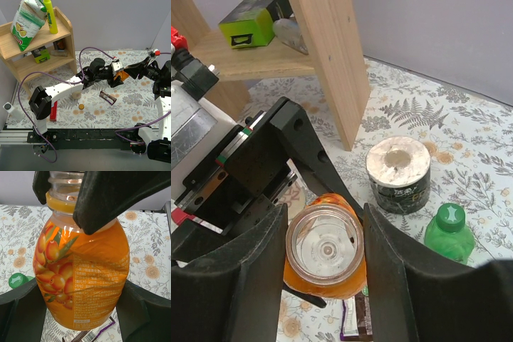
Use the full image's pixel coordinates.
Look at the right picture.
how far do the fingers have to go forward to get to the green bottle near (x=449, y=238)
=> Approximately 7.1 centimeters.
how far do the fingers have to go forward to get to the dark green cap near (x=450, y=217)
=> Approximately 7.9 centimeters.
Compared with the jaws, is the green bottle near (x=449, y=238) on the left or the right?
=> Right, as far as I can tell.
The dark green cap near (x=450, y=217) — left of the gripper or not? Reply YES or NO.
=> NO
